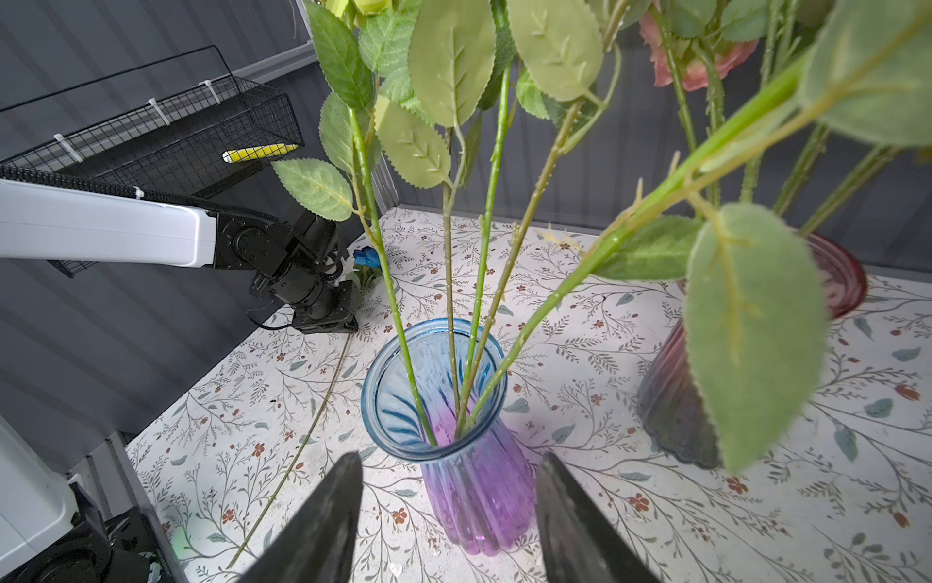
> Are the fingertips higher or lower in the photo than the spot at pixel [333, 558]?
higher
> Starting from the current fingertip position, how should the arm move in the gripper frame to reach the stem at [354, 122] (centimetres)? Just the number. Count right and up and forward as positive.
(-5.4, 8.0, 15.6)
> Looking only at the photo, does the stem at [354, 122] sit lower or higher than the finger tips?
higher
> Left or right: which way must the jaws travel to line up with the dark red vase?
right
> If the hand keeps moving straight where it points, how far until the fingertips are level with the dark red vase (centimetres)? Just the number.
15.6
